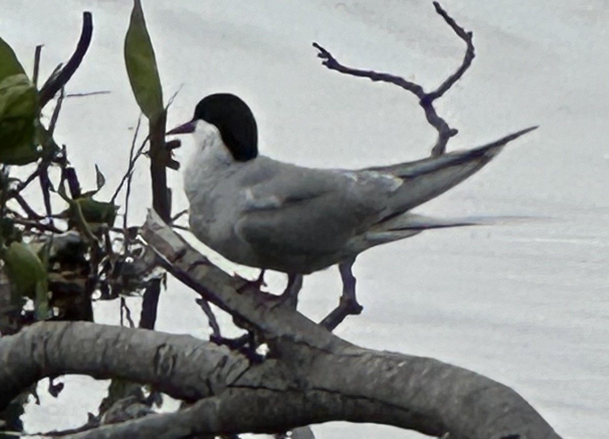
1. Depth estimate for the perched tern at pixel (x=304, y=197), please. (in feet)
5.4 ft from the camera.
2. Looking at this photo, would you say the spot at pixel (x=3, y=122) is nearer to the camera than the spot at pixel (x=255, y=164)? Return a boolean.
true
3. How far into the scene is the spot at pixel (x=301, y=230), counting from the camera in feet?
Roughly 5.3 ft.
4. Camera-to-spot at pixel (x=79, y=363) range in feet?
It's roughly 4.9 ft from the lens.
